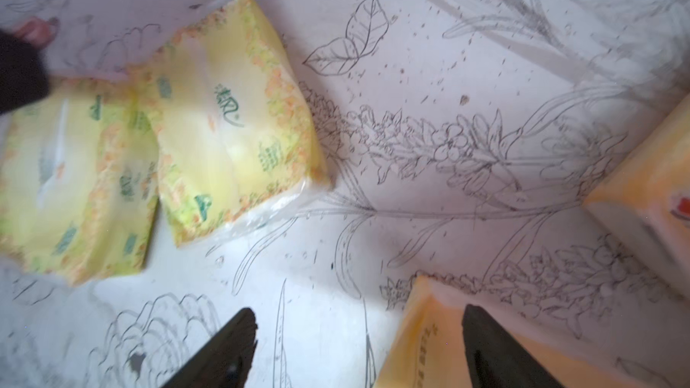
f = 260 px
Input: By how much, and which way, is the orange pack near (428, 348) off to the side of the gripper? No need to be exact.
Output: Estimate: 3 cm right.
